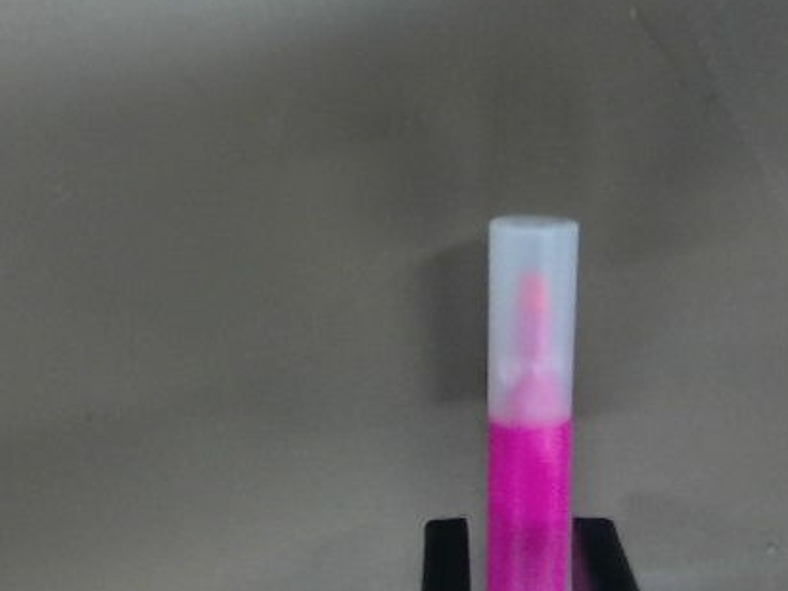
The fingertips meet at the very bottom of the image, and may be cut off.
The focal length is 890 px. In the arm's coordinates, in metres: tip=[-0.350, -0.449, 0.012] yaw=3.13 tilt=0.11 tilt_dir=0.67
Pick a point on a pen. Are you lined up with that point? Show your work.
Pen: at (532, 444)
Spot straight below the gripper: (518, 560)
Offset right in the picture ≈ 0.003 m
Offset up in the picture ≈ 0.023 m
Picture right, in the arm's axes = (cos(yaw), sin(yaw)) = (cos(3.13), sin(3.13)) = (-1.000, 0.012)
Picture up, in the arm's axes = (-sin(yaw), cos(yaw)) = (-0.012, -1.000)
Move = offset right × picture right + offset up × picture up = 0.003 × (-1.000, 0.012) + 0.023 × (-0.012, -1.000) = (-0.003, -0.023) m
Goal = tip + move = (-0.350, -0.449) + (-0.003, -0.023) = (-0.353, -0.472) m
Distance to move = √((-0.003)² + (-0.023)²) = 0.023 m
Lined up (within 0.02 m)? 0.023 ≥ 0.02, so no
